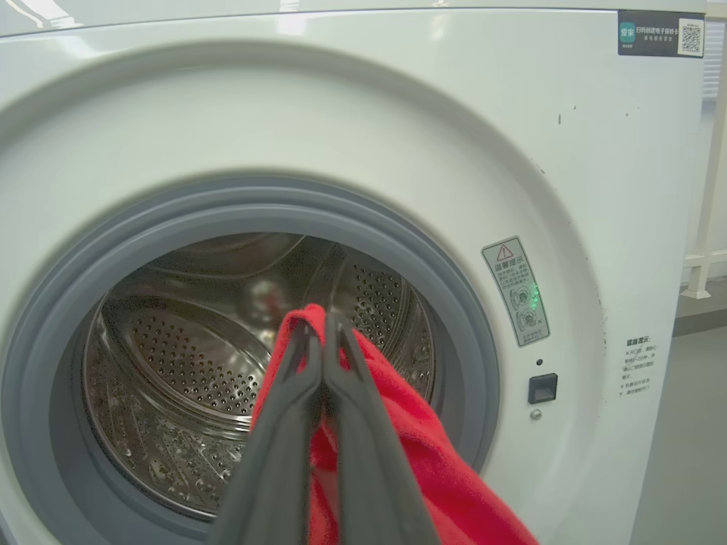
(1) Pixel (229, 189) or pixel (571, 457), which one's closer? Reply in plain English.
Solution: Pixel (229, 189), by the look of it.
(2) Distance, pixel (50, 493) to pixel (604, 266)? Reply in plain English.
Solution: About 367 mm.
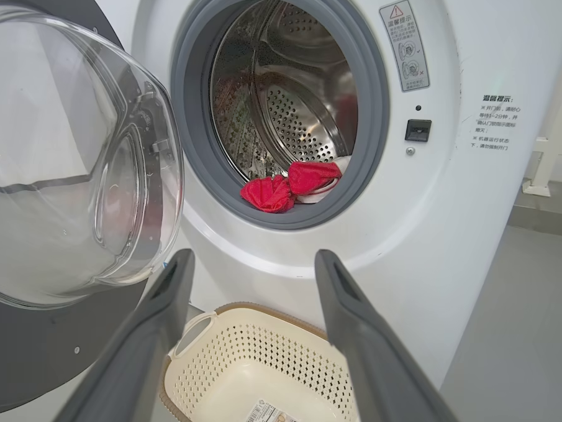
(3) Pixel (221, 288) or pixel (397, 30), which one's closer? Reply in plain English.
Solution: Pixel (397, 30), by the look of it.
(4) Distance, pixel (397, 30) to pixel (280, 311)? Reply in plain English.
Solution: About 439 mm.
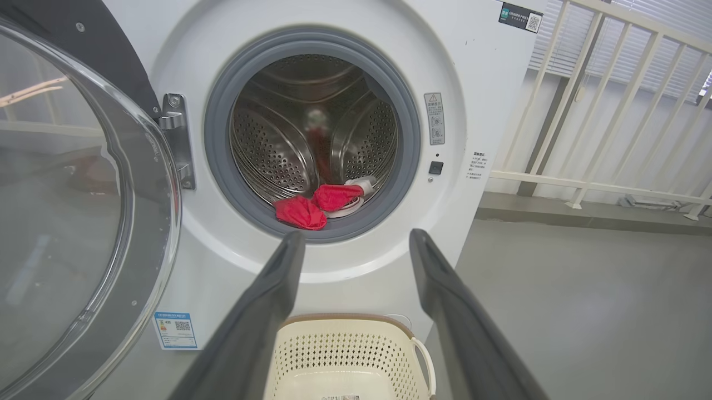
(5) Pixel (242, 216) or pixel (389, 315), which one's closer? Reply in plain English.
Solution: Pixel (242, 216), by the look of it.
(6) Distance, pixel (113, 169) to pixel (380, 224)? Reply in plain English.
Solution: About 382 mm.
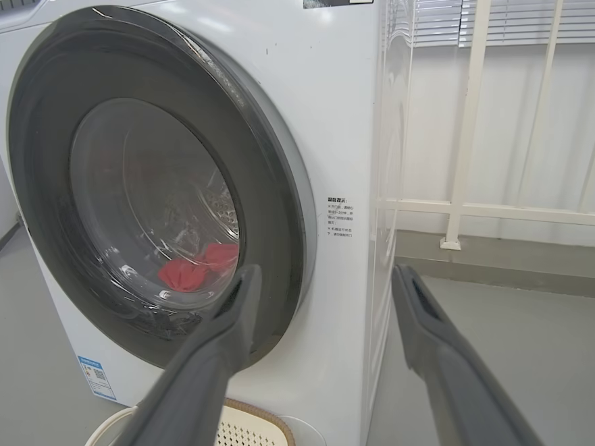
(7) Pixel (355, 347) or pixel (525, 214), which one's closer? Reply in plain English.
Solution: Pixel (355, 347), by the look of it.
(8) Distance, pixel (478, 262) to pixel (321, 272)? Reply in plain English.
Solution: About 818 mm.
